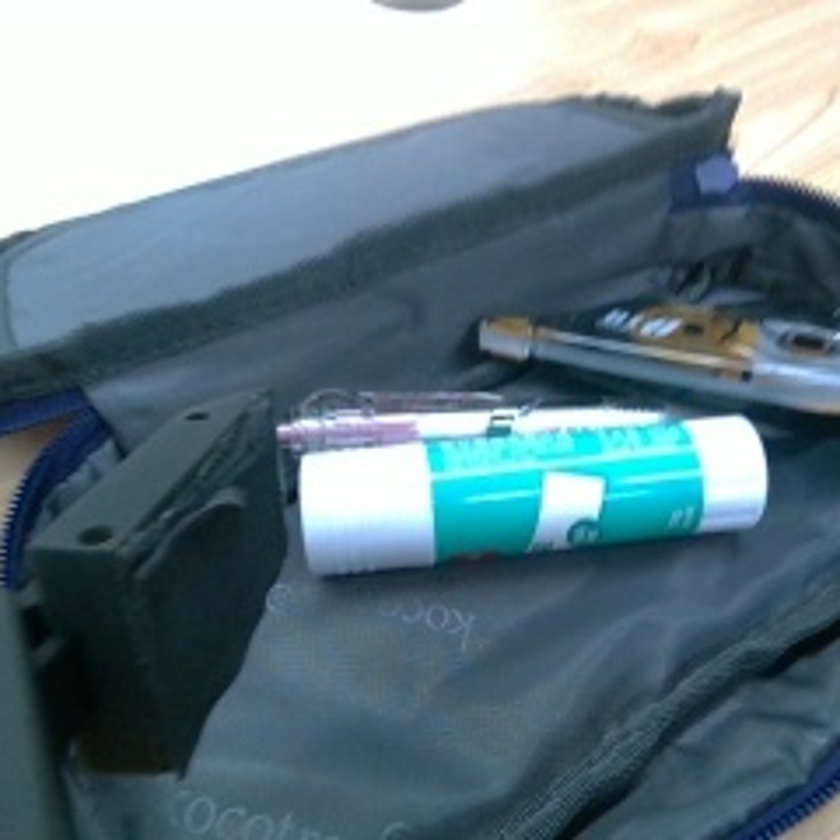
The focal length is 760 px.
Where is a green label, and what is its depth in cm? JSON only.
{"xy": [547, 491], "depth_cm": 15.6}
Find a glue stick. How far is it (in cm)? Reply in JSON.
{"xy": [428, 502], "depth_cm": 15.2}
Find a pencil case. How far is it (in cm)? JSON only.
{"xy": [649, 691], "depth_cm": 14.5}
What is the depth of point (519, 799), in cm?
12.9
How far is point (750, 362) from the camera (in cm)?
17.4
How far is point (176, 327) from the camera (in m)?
0.156
